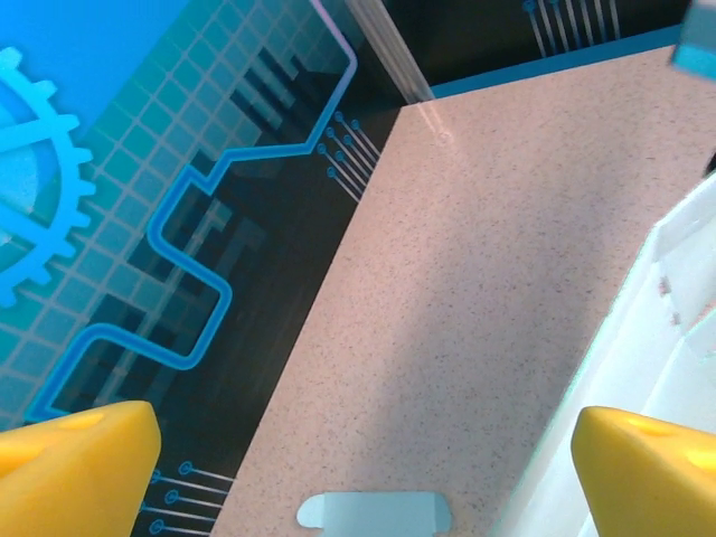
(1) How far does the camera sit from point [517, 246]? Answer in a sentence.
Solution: From where the picture was taken, point [517, 246] is about 22.3 inches away.
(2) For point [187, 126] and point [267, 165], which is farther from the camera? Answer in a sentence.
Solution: Of point [187, 126] and point [267, 165], the camera is farther from point [267, 165].
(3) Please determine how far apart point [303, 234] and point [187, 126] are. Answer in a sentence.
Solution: The segment joining point [303, 234] and point [187, 126] has a length of 9.4 inches.
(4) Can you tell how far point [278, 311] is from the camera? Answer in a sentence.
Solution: Point [278, 311] appears at a camera distance of 26.8 inches.
